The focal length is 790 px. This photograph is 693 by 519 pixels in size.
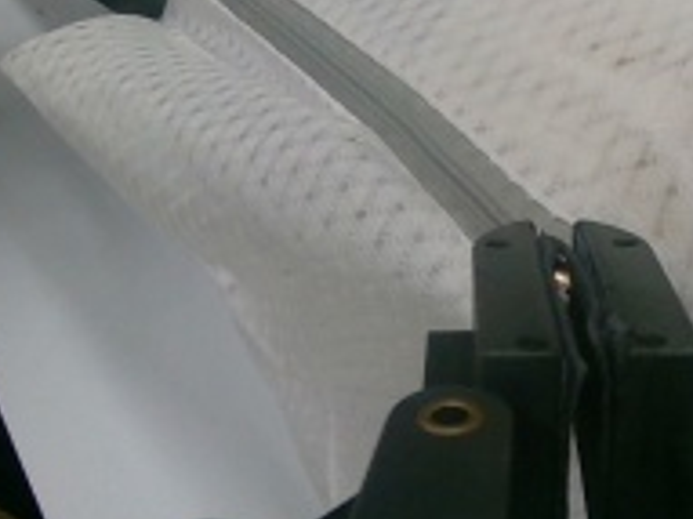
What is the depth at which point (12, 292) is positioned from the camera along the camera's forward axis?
0.292 metres

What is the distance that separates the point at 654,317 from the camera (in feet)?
0.254

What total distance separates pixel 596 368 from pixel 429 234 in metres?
0.079

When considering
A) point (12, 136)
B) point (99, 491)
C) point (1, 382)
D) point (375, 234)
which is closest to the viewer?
point (375, 234)

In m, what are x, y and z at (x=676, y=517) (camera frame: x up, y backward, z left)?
(-0.025, -0.073, -0.032)

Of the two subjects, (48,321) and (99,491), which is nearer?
(99,491)

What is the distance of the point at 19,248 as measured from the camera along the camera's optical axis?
304 mm

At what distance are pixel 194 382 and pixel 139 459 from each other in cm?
2.5

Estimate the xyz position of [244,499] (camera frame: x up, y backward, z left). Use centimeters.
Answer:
(-6.3, -21.8, 2.6)

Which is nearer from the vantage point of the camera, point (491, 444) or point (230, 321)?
point (491, 444)

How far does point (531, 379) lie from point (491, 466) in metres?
0.015

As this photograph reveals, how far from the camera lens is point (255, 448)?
226mm

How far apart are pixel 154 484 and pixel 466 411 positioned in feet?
0.585

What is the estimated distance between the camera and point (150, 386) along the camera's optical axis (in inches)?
9.85

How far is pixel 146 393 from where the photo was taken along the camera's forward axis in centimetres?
24.9

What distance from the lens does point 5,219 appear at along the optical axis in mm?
315

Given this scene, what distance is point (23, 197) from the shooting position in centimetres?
31.9
